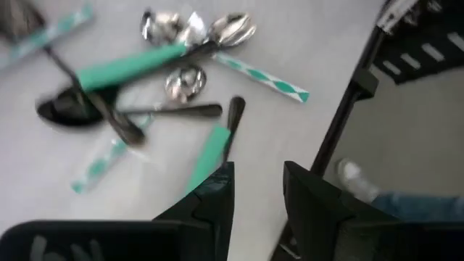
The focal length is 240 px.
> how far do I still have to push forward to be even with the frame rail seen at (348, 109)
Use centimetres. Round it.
20 centimetres.
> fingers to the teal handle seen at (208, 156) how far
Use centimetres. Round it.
Roughly 15 centimetres.
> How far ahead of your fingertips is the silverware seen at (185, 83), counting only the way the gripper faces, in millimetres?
That'd be 162 millimetres.
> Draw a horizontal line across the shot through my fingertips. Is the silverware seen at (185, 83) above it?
Yes.
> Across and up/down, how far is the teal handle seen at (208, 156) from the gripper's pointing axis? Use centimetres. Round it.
Go 4 centimetres to the left and 5 centimetres down.
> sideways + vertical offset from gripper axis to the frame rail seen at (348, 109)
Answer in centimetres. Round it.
To line the gripper up with the frame rail seen at (348, 109) in its own frame, it should move 14 centimetres to the right and 2 centimetres down.
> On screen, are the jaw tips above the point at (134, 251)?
Yes.
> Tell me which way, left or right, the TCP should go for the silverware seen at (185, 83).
I'd say left.
